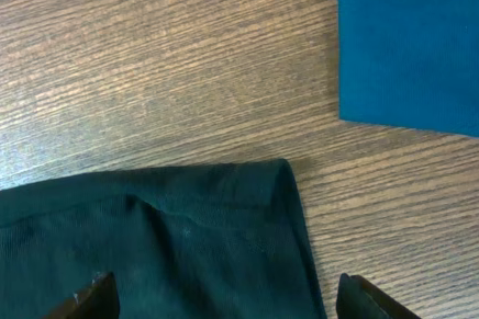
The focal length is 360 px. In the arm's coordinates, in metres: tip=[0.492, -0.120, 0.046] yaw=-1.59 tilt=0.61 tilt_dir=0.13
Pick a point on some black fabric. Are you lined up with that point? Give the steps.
Black fabric: pixel (193, 228)
Where the gripper would land, going straight down: (250, 266)
Error right in the image ≈ -0.024 m
Error up in the image ≈ 0.016 m
Image right, in the arm's axes = (cos(yaw), sin(yaw)) = (cos(-1.59), sin(-1.59)) = (-0.019, -1.000)
Image up, in the arm's axes = (-sin(yaw), cos(yaw)) = (1.000, -0.019)
Move = error right · image right + error up · image up = -0.024 · (-0.019, -1.000) + 0.016 · (1.000, -0.019) = (0.016, 0.024) m
New position = tip + move = (0.492, -0.120) + (0.016, 0.024) = (0.508, -0.096) m
Length of the move = √(0.016² + 0.024²) = 0.029 m
Lined up (within 0.02 m)? 0.029 ≥ 0.02, so no
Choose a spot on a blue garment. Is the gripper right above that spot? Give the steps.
Blue garment: pixel (465, 34)
Where the gripper would land, going straight down: (250, 266)
Error right in the image ≈ 0.087 m
Error up in the image ≈ 0.092 m
Image right, in the arm's axes = (cos(yaw), sin(yaw)) = (cos(-1.59), sin(-1.59)) = (-0.019, -1.000)
Image up, in the arm's axes = (-sin(yaw), cos(yaw)) = (1.000, -0.019)
Move = error right · image right + error up · image up = 0.087 · (-0.019, -1.000) + 0.092 · (1.000, -0.019) = (0.090, -0.089) m
New position = tip + move = (0.492, -0.120) + (0.090, -0.089) = (0.582, -0.209) m
Length of the move = √(0.090² + (-0.089)²) = 0.127 m
Lined up (within 0.02 m)? 0.127 ≥ 0.02, so no
